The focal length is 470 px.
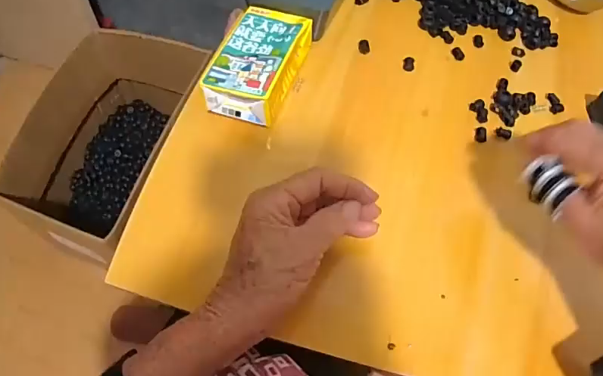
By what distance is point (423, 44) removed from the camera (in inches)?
18.16

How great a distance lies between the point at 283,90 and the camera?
41.8cm

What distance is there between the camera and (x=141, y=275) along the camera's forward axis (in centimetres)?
34.3

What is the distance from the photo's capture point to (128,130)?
3.091 feet

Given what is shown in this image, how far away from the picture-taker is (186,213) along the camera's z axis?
36.2 centimetres

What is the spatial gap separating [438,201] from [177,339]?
236 mm

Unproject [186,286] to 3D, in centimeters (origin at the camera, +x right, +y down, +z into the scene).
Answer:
(-8.8, 7.1, 34.3)

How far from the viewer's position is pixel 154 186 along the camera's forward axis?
377mm

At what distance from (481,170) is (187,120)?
26.5 centimetres

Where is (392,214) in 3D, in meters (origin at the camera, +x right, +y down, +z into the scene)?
(0.073, 0.022, 0.375)

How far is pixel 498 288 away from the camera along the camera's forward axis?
349 mm

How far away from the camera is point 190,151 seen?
0.394 m

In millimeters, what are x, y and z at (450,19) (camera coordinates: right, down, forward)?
(155, -192, 476)

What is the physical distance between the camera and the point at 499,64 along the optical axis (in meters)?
0.454
